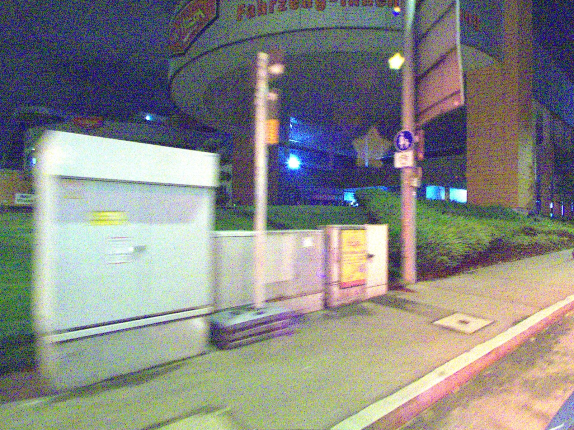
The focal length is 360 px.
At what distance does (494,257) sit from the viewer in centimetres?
1051

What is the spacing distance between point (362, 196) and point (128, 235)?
12835 millimetres

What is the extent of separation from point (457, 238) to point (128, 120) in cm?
738

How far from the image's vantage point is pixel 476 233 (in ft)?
31.0

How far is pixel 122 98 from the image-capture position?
2.80m

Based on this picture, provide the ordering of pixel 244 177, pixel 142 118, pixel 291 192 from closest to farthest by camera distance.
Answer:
pixel 142 118 < pixel 244 177 < pixel 291 192

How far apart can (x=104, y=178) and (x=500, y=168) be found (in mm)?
25211

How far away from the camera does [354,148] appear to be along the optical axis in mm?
52959

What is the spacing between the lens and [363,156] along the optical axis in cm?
5928

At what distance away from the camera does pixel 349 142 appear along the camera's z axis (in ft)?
161

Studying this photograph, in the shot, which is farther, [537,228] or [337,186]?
[337,186]

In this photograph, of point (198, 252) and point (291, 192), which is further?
point (291, 192)

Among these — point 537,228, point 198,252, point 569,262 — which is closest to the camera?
point 198,252

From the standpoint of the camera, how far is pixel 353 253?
218 inches

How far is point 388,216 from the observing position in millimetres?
9871

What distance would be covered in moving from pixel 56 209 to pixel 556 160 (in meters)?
40.1

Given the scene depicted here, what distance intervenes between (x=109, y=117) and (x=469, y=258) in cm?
971

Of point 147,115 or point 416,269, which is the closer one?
point 147,115

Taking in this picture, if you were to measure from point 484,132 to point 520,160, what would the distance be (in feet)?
9.70

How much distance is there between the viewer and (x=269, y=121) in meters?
4.07

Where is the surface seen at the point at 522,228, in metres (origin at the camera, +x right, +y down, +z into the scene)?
(10.62, 0.60, 15.62)

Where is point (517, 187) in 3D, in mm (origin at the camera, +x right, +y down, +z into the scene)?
(14593, -1690, 21924)

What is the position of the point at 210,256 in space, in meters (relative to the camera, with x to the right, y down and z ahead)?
(-0.84, 0.44, 3.96)
